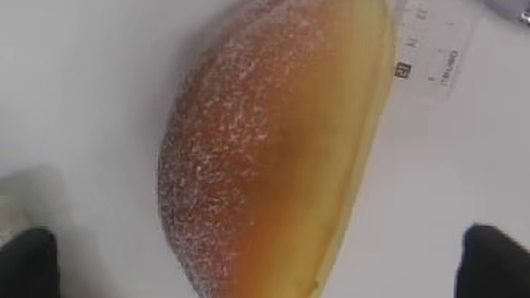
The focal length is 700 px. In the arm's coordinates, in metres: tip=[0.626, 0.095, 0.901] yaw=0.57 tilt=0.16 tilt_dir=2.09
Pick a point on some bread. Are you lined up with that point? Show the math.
Bread: at (277, 108)
Going straight down, the gripper lands at: (253, 149)
Offset right in the image ≈ 0.006 m
Offset up in the image ≈ 0.011 m
Image right, in the arm's axes = (cos(yaw), sin(yaw)) = (cos(0.57), sin(0.57)) = (0.842, 0.540)
Image up, in the arm's axes = (-sin(yaw), cos(yaw)) = (-0.540, 0.842)
Move = offset right · image right + offset up · image up = 0.006 · (0.842, 0.540) + 0.011 · (-0.540, 0.842) = (-0.001, 0.013) m
New position = tip + move = (0.626, 0.095) + (-0.001, 0.013) = (0.625, 0.108) m
Length of the move = √((-0.001)² + 0.013²) = 0.013 m
Lined up (within 0.02 m)? 0.013 < 0.02, so yes
